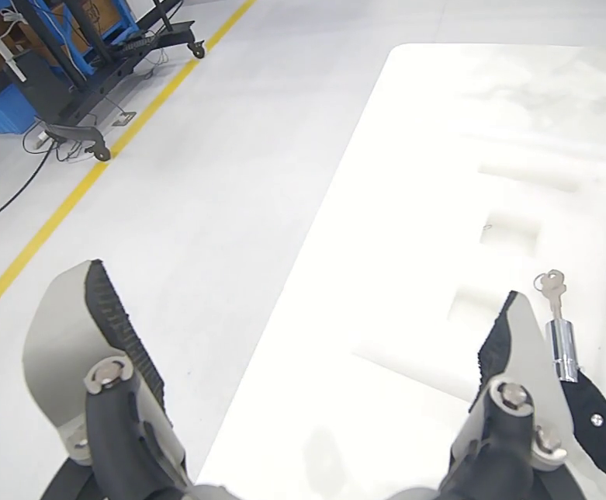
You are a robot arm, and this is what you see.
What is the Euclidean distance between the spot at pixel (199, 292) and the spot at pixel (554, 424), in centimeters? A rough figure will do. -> It comes to 121 cm.
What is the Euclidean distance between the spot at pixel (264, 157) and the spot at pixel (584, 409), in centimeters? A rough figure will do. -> It comes to 148 cm.
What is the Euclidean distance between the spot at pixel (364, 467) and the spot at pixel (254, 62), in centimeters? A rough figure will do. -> It comes to 231 cm.
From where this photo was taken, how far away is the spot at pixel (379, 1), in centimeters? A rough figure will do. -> Its depth is about 229 cm.
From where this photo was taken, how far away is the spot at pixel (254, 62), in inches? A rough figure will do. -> About 86 in.
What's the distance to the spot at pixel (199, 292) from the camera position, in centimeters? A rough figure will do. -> About 121 cm.
